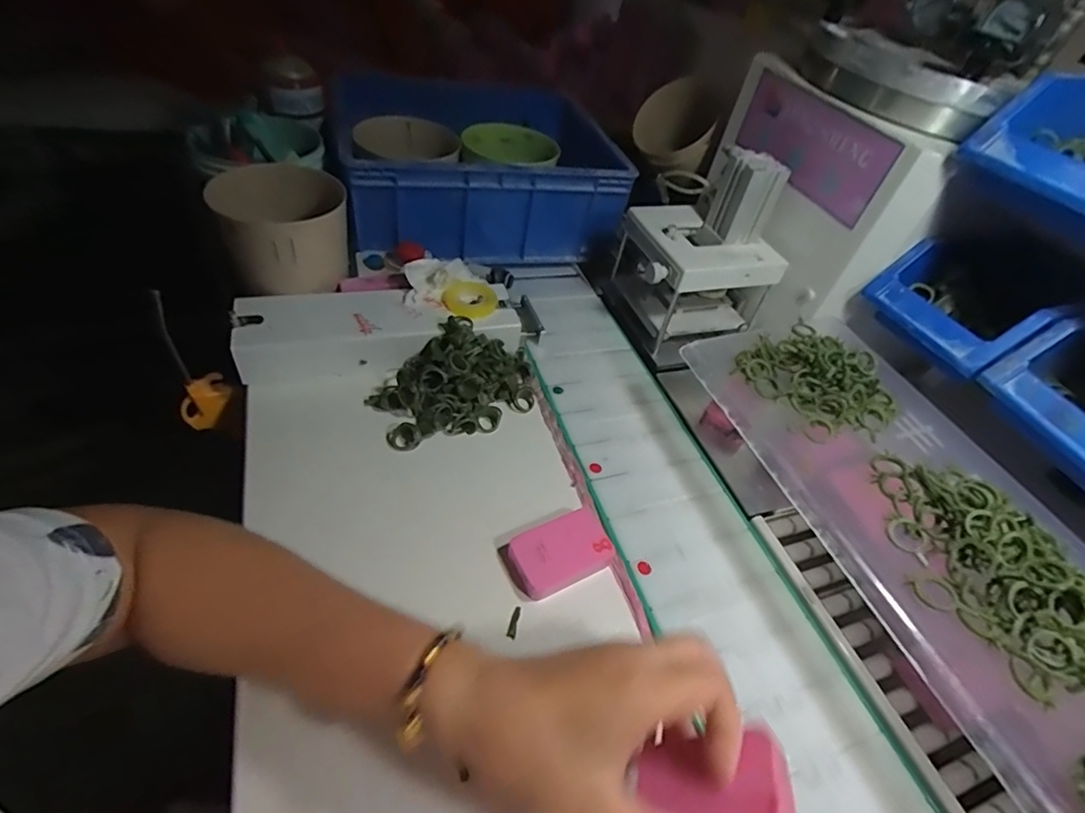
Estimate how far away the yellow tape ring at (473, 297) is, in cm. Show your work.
Edges: (441, 300), (498, 300)
Physical size ≈ 5.7 cm
Size in the image = 498 - 441 = 57 px
Focal length ≈ 520 px
Depth = focal length × physical size / size in the image = 520 × 5.7 / 57 = 52.0 cm
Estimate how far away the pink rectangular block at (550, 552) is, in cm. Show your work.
Edges: (510, 576), (604, 530)
Physical size ≈ 7.9 cm
Size in the image = √((604 - 510)² + (576 - 530)²) = 105 px
Depth = focal length × physical size / size in the image = 520 × 7.9 / 105 = 39.1 cm
